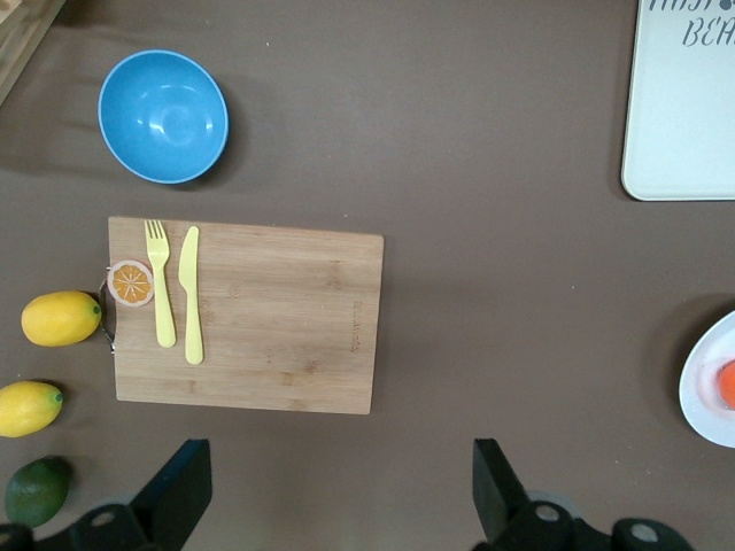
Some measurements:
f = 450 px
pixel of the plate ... x=708, y=386
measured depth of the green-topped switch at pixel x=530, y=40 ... Green-topped switch not visible
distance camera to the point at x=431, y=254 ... 56.4 cm
